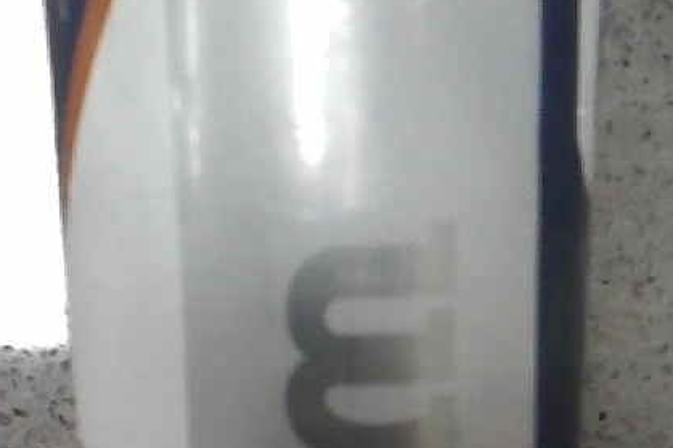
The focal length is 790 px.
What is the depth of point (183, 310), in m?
0.086
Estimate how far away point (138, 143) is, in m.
0.084
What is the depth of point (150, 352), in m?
0.088
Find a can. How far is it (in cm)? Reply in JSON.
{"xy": [322, 161], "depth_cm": 8.2}
